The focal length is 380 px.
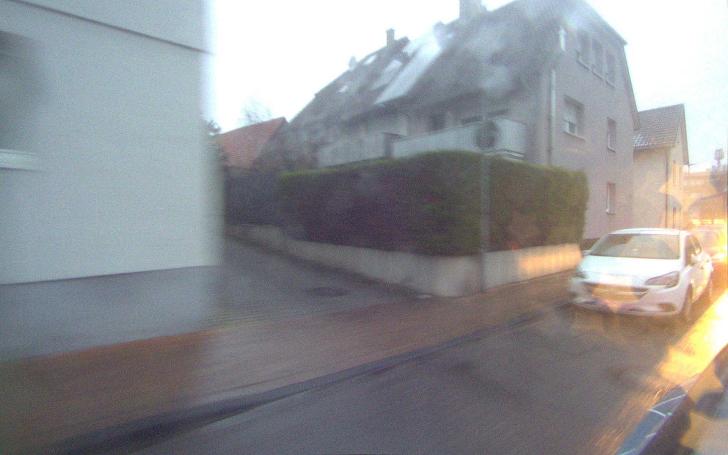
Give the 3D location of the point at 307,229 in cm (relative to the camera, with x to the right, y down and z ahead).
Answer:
(-154, 19, 1123)

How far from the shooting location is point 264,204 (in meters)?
13.3

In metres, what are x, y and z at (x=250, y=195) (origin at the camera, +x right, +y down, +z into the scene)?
(-4.16, -1.04, 14.39)

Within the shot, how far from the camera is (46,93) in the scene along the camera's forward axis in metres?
3.79

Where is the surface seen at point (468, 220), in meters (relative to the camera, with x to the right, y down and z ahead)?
(2.12, -0.05, 7.35)

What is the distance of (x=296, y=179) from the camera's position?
1138 centimetres

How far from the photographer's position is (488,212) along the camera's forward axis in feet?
25.5

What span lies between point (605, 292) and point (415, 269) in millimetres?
3395

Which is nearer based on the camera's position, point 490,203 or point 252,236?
point 490,203

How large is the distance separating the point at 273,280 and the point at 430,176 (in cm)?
386

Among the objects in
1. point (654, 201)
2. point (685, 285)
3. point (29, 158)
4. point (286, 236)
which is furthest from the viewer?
point (654, 201)

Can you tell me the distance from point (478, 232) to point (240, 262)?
5919mm

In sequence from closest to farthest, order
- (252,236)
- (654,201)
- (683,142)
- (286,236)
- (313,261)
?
1. (313,261)
2. (286,236)
3. (252,236)
4. (654,201)
5. (683,142)

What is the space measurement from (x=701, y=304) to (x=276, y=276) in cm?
850

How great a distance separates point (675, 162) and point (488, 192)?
20.8 m

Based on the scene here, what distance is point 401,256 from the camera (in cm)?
833

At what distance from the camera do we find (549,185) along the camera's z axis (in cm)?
941

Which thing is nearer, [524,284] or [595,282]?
[595,282]

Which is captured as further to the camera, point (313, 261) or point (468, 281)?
point (313, 261)

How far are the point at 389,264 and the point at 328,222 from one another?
2.48 m

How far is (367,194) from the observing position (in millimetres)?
8956

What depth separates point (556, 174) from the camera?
983 centimetres

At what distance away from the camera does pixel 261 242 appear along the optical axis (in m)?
13.7
